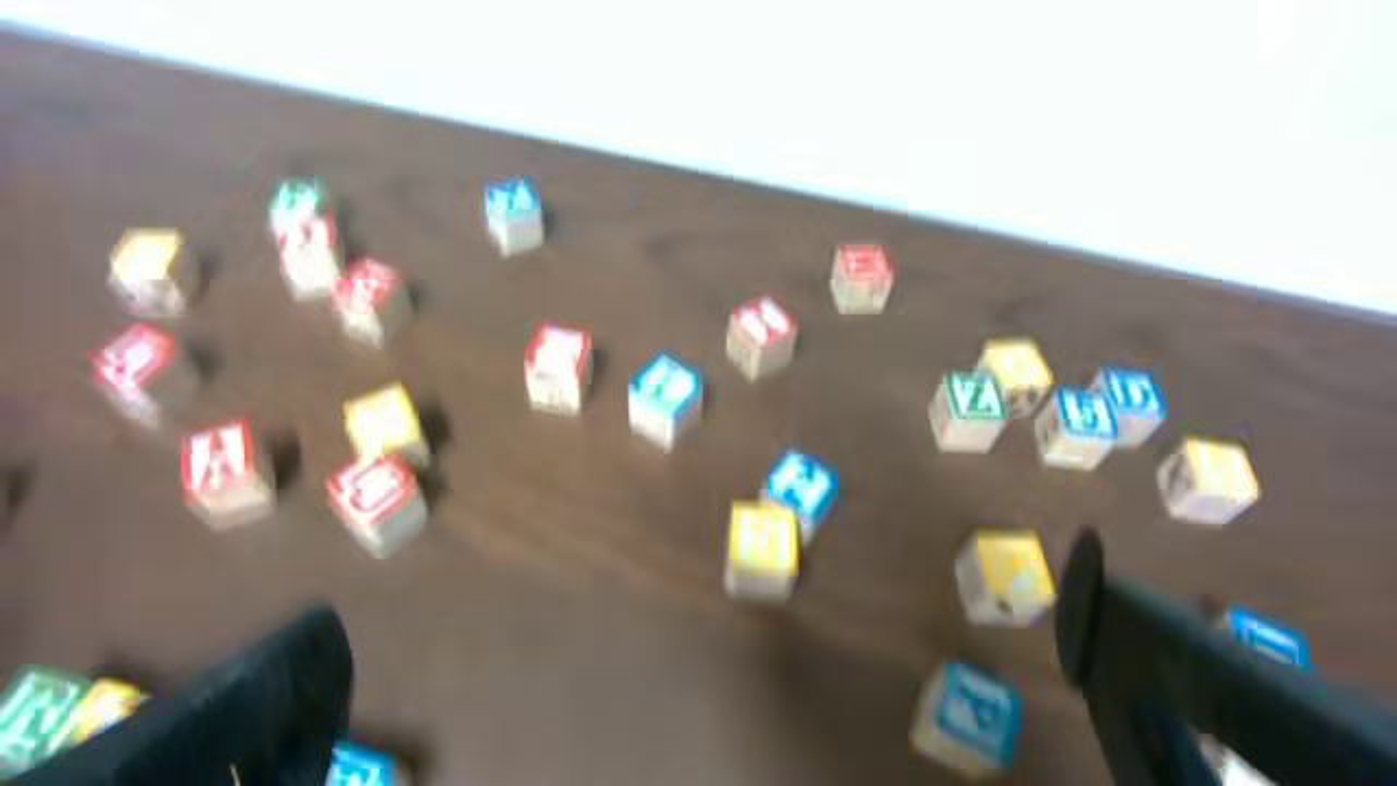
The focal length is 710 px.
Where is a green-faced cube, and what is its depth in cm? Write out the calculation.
Position in the image: (968, 402)
Endpoints: (969, 372), (969, 450)
Span in the image = 450 - 372 = 78 px
Actual span ≈ 4.4 cm
Distance = focal length × actual span / span in the image = 710 × 4.4 / 78 = 40.1 cm
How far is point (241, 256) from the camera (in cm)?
46.2
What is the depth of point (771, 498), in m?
0.341
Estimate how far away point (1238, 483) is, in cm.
36.3
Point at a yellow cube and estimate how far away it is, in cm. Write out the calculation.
Position in the image: (380, 413)
Endpoints: (351, 443), (417, 421)
Span in the image = √((417 - 351)² + (443 - 421)²) = 70 px
Actual span ≈ 3.3 cm
Distance = focal length × actual span / span in the image = 710 × 3.3 / 70 = 33.5 cm
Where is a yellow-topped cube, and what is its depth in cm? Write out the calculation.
Position in the image: (1000, 564)
Endpoints: (1006, 531), (1006, 623)
Span in the image = 623 - 531 = 92 px
Actual span ≈ 4.3 cm
Distance = focal length × actual span / span in the image = 710 × 4.3 / 92 = 33.2 cm
